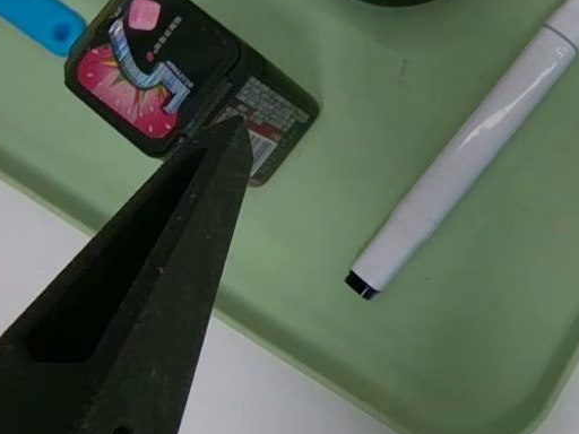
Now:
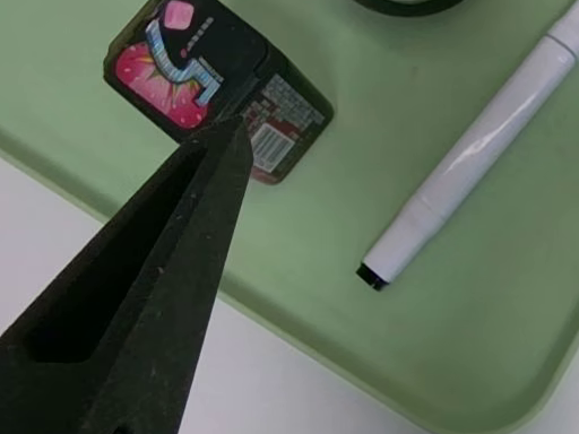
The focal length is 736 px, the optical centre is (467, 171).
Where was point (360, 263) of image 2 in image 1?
[348, 271]
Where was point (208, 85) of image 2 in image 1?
[177, 91]
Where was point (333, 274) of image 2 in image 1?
[321, 281]
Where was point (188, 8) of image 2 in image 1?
[154, 6]
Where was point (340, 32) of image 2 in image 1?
[326, 23]
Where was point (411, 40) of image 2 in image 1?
[400, 31]
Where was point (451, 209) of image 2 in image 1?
[445, 213]
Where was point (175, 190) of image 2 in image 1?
on the gripper
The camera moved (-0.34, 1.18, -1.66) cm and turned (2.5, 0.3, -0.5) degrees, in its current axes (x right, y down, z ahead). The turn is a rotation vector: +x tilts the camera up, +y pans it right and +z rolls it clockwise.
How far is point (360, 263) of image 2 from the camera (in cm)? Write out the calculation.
Same point in image 1: (348, 271)
Lens distortion: small
Without the rotation = (348, 271) rotated by (-2.5, -0.3, 0.5) degrees = (342, 303)
Shift in y = 303 - 263 = 40 px
Pixels from centre = 303 - 171 = 132 px
Depth = (focal length × move down - pixels from centre × move ahead) / shift = (736 × 1.18 - 132 × (-1.66)) / 40 = (868.48 - (-219.12)) / 40 = 1087.6 / 40 = 27.2 cm
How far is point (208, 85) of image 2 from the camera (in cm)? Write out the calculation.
Same point in image 1: (177, 91)
Lens distortion: small
Without the rotation = (177, 91) rotated by (-2.5, -0.3, 0.5) degrees = (174, 121)
Shift in y = 121 - 85 = 36 px
Pixels from centre = 121 - 171 = -50 px
Depth = (focal length × move down - pixels from centre × move ahead) / shift = (736 × 1.18 - (-50) × (-1.66)) / 36 = (868.48 - 83) / 36 = 785.48 / 36 = 21.8 cm
